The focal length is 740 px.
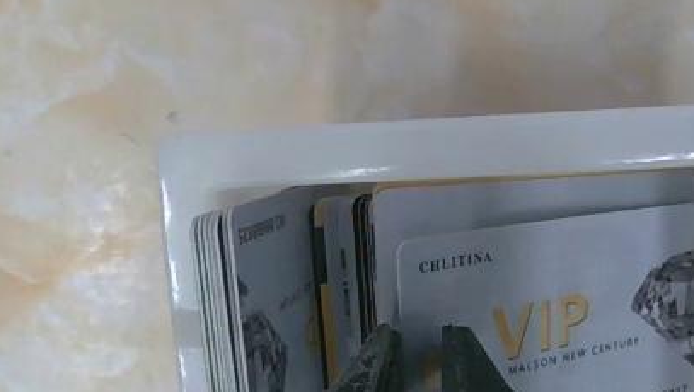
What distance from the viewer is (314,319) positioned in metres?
0.17

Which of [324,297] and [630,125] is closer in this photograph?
[630,125]

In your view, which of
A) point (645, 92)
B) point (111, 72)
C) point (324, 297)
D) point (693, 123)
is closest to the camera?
point (693, 123)

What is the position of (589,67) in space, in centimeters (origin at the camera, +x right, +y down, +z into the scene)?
(6.5, -3.4, 19.2)

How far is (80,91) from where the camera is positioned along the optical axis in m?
0.22

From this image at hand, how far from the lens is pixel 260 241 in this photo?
0.493 ft

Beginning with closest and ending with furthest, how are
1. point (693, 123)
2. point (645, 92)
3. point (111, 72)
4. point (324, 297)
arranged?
point (693, 123)
point (324, 297)
point (645, 92)
point (111, 72)

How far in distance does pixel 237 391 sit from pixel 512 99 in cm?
10.6

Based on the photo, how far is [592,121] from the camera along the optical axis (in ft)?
0.47

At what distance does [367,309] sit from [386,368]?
46 millimetres

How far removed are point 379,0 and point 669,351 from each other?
4.63 inches

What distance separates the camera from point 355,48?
206mm

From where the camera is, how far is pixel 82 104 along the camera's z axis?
225 millimetres

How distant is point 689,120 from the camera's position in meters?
0.14

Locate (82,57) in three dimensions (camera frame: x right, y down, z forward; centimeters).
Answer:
(-7.4, -3.9, 22.3)

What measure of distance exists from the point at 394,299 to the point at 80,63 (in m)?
0.13

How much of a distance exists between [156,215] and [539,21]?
0.12 m

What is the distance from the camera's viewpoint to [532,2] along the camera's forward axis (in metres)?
0.19

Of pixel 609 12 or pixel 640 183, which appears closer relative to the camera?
pixel 640 183

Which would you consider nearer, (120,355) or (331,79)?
(331,79)

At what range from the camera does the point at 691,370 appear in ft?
0.54

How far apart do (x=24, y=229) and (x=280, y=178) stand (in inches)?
4.62

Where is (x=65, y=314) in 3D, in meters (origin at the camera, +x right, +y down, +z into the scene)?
(-0.083, 0.036, 0.232)
